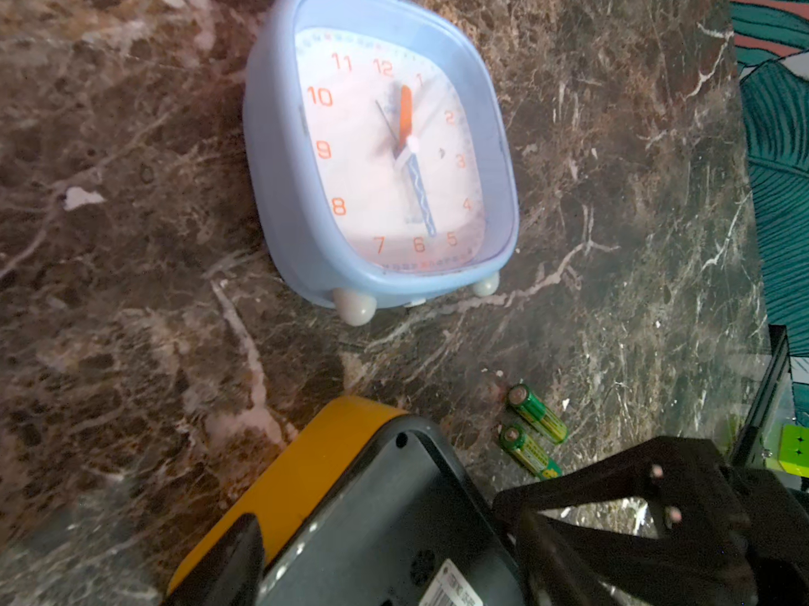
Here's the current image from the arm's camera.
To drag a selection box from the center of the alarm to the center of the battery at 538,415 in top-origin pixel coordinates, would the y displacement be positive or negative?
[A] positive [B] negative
A
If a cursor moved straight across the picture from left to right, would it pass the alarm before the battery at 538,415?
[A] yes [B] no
A
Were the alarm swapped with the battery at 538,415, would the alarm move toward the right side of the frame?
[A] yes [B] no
A
